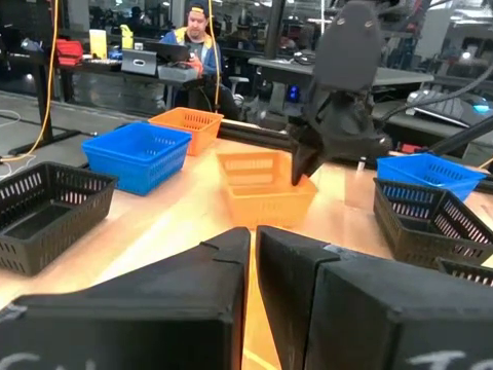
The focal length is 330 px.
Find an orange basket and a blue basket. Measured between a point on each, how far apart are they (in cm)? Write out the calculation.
Orange basket: pixel (268, 201), depth ≈ 44.5 cm
Blue basket: pixel (124, 159), depth ≈ 48.5 cm
Gap in the image plane ≈ 21.2 cm
Depth gap = 48.5 − 44.5 = 4.0 cm
Total distance = √(gap in the image plane² + depth gap²) = √(21.2² + 4.0²) = 21.6 cm
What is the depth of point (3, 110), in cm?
351.8
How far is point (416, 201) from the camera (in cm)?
52.1
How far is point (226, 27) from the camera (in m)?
2.831
